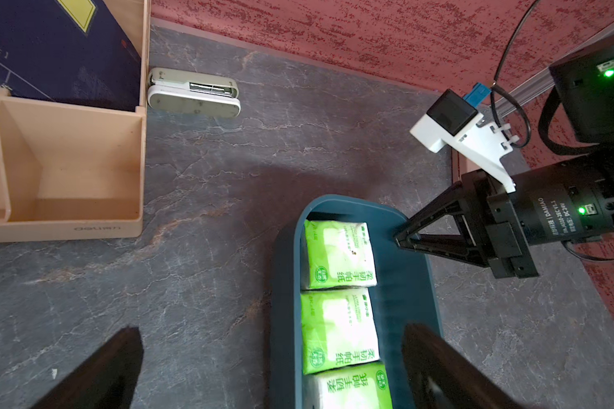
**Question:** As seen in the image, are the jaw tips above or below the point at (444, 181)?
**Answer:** below

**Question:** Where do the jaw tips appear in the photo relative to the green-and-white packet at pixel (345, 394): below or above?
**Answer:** above

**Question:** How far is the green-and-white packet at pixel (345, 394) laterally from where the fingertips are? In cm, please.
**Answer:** 5.7 centimeters to the right

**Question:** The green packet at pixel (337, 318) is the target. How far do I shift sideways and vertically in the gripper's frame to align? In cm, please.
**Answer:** 5.6 centimeters to the right, then 11.7 centimeters down

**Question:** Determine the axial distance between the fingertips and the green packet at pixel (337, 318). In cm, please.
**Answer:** 10.1 centimeters

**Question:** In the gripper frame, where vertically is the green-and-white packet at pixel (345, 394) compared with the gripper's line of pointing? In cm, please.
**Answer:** 14.8 centimeters down

